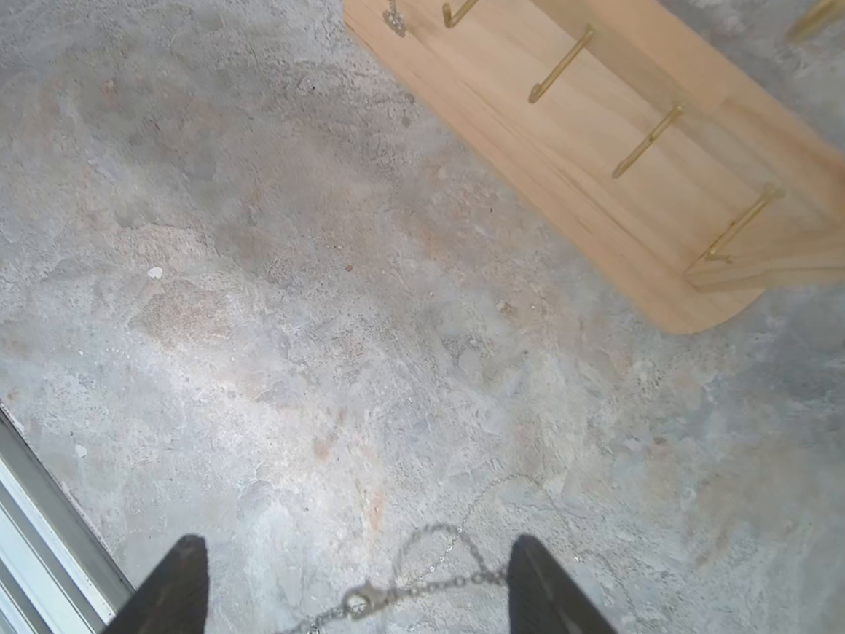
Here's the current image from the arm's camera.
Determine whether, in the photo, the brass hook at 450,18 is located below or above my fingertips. above
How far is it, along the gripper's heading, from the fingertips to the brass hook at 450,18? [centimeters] 22.6
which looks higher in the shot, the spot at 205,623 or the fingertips the fingertips
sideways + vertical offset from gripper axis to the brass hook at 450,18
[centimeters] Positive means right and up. (4.9, 8.6)
